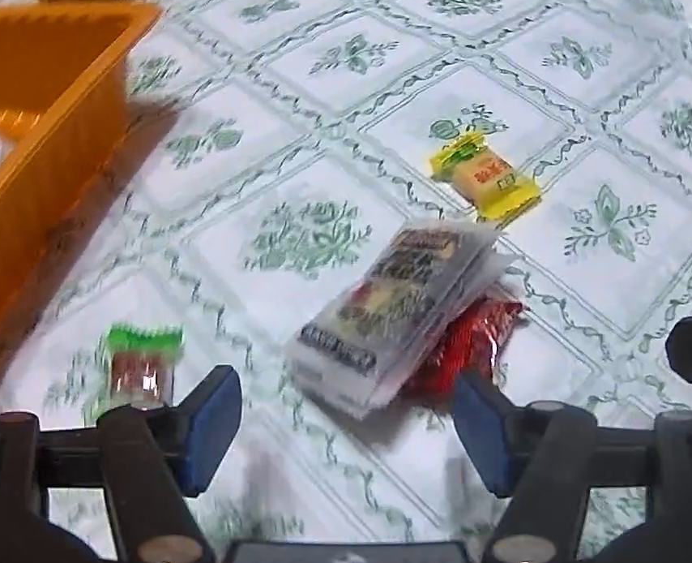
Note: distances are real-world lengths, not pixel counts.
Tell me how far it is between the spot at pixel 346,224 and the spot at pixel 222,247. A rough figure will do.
5 centimetres
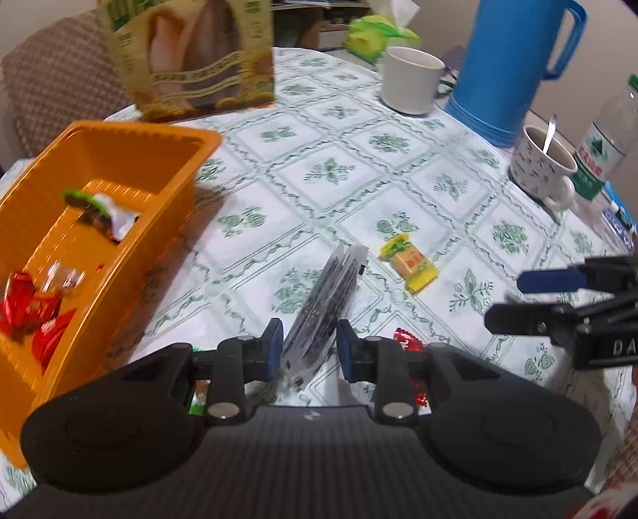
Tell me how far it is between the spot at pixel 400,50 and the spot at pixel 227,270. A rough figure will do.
39 centimetres
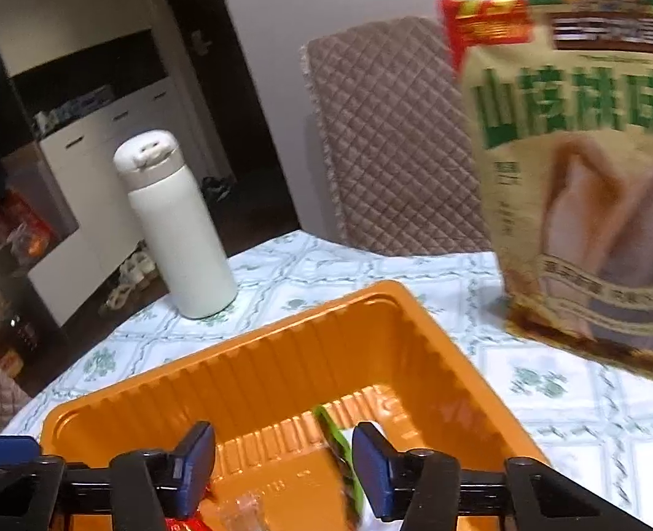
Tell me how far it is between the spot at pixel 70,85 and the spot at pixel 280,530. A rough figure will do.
251 centimetres
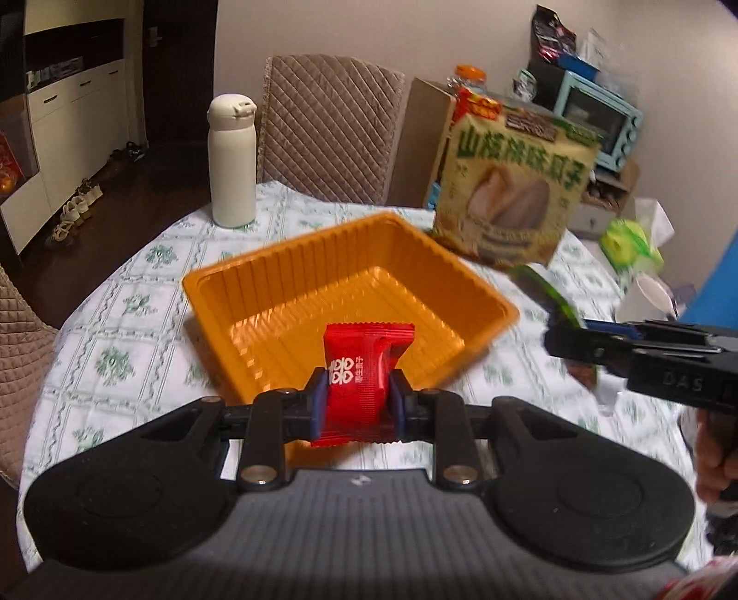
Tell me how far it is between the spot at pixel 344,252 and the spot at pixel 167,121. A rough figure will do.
294 centimetres
